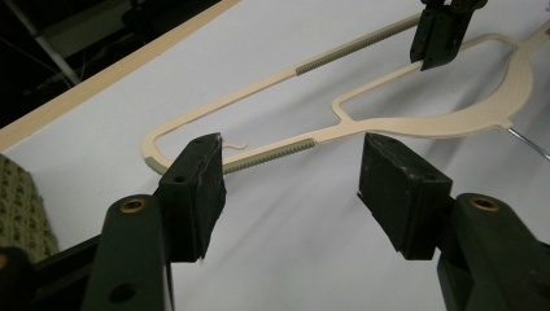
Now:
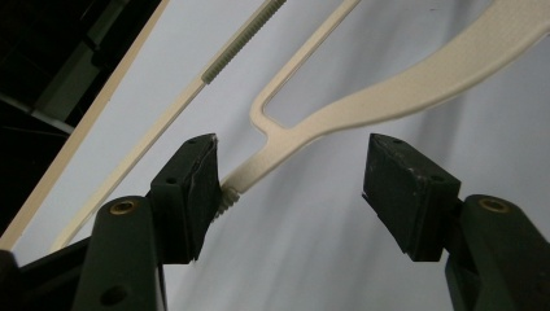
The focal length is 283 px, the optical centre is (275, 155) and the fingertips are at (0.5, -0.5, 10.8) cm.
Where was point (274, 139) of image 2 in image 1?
[344, 123]
